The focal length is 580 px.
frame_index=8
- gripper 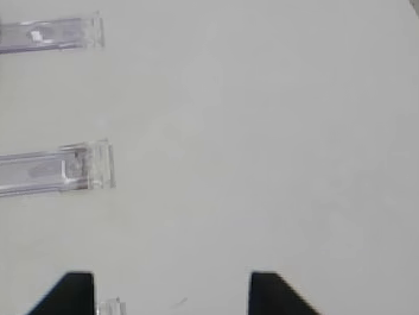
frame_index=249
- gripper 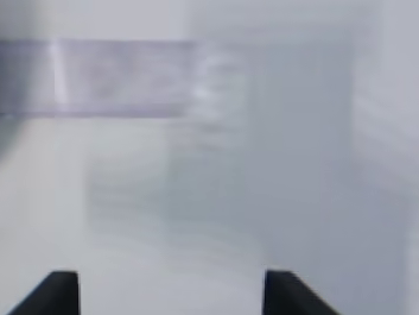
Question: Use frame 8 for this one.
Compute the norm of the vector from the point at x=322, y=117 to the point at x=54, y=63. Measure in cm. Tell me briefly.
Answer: About 21.8 cm, straight-line.

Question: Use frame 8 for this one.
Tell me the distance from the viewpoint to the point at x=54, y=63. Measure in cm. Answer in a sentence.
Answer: That's 47.1 cm.

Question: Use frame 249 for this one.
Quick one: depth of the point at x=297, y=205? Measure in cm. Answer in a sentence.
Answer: Its depth is about 27.4 cm.

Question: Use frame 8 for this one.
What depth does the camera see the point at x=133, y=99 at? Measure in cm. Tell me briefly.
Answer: About 44.9 cm from the camera.

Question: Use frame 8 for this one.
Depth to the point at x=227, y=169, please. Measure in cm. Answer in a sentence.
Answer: Its depth is about 40.9 cm.

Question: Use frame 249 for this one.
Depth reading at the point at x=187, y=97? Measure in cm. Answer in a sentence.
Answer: Its depth is about 26.1 cm.

